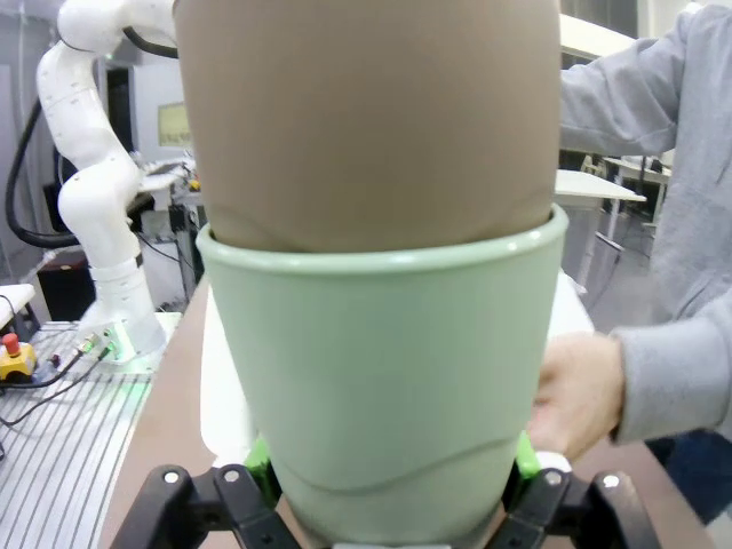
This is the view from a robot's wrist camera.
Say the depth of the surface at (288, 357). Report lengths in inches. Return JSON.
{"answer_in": 3}
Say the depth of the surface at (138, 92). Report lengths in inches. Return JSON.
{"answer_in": 182}
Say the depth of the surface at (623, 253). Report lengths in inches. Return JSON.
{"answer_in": 142}
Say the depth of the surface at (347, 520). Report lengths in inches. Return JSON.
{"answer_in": 3}
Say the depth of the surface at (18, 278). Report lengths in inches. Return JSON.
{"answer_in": 134}
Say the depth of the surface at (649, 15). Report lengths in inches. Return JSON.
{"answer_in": 180}
